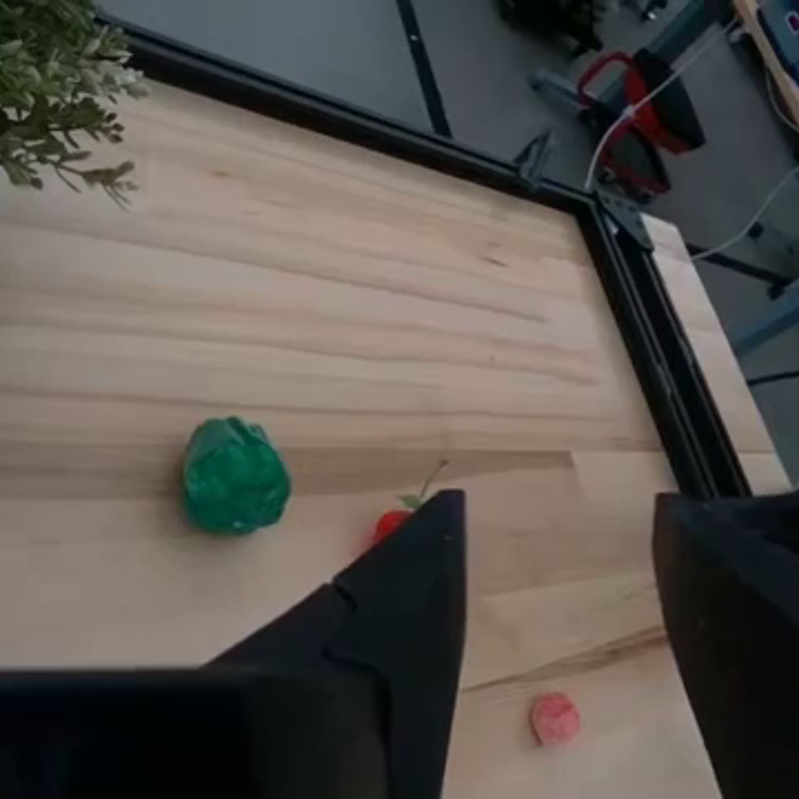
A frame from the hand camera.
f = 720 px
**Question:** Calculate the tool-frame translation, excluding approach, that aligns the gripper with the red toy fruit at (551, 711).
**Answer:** Right by 2.1 cm, down by 24.2 cm.

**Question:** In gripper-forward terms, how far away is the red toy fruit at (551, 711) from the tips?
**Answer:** Around 22.2 cm.

